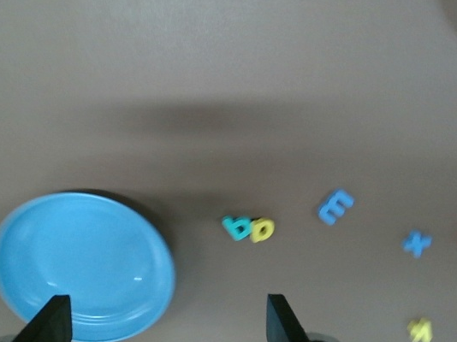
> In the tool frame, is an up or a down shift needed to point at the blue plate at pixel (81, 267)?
Down
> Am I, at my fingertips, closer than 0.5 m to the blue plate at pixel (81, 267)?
Yes
